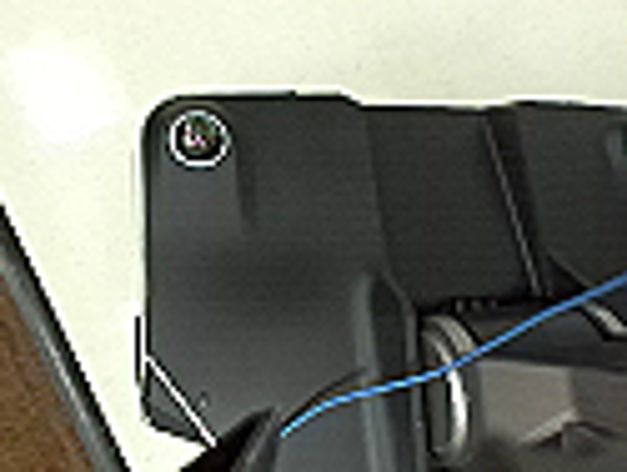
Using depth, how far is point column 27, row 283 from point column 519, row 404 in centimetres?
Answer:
62.9
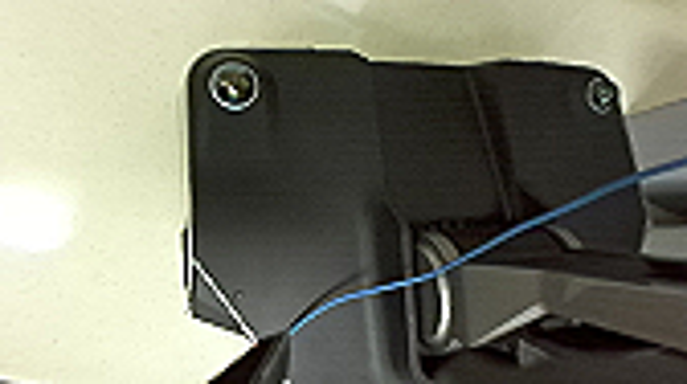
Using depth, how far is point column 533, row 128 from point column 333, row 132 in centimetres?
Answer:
29.5
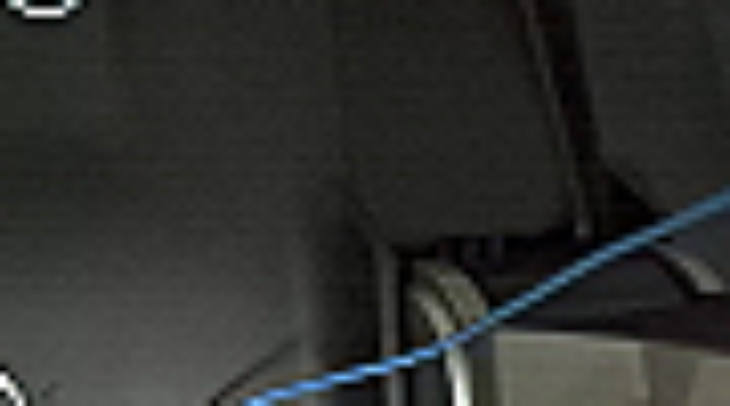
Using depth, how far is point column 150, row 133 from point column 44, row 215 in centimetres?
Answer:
7.4
